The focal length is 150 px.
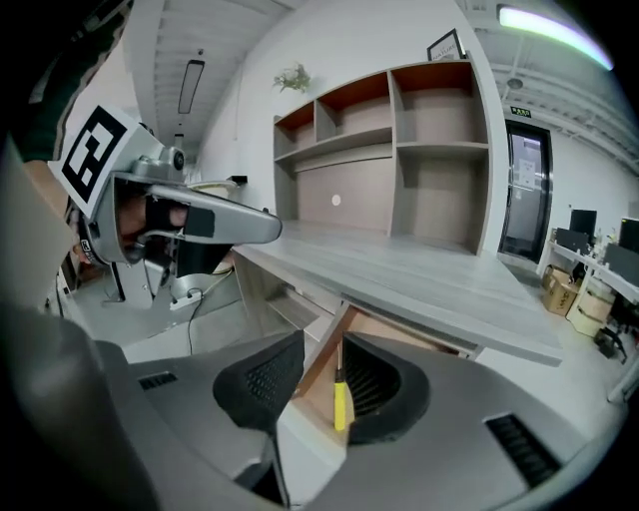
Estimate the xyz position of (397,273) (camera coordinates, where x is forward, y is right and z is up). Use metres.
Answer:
(0.210, 0.112, -0.027)

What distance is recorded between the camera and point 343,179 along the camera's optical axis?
2.079ft

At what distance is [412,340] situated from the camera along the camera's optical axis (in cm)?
20.0

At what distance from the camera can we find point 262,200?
1.167m

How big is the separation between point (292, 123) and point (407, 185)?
683 millimetres

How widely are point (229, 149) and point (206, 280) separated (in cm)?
160.2

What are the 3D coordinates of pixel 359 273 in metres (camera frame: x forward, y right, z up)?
(0.210, 0.054, -0.026)

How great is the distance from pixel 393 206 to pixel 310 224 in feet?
1.303

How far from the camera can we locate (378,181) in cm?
53.4

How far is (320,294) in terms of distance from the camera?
0.267m

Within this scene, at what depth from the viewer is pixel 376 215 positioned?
1.907ft

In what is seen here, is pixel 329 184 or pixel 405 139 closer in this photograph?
pixel 405 139

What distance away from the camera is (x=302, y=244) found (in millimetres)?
361

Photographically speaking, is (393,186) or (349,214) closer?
(393,186)

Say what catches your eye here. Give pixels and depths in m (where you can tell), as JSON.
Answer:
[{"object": "screwdriver", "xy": [341, 400]}, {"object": "drawer", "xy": [396, 334], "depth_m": 0.216}]

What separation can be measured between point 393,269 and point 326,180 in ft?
2.038

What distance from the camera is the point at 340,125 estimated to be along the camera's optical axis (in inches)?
21.97

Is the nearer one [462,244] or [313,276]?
[313,276]
